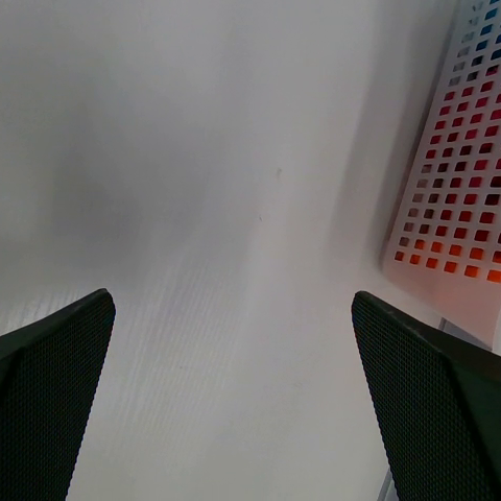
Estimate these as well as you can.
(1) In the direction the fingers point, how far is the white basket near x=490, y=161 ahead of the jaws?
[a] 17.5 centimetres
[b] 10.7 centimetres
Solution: b
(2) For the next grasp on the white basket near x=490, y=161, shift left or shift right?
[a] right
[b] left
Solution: a
